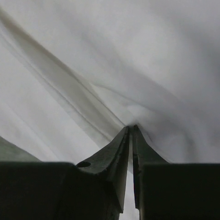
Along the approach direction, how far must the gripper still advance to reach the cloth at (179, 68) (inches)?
Estimated 0.3 in.

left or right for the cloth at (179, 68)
It's right for the cloth at (179, 68).

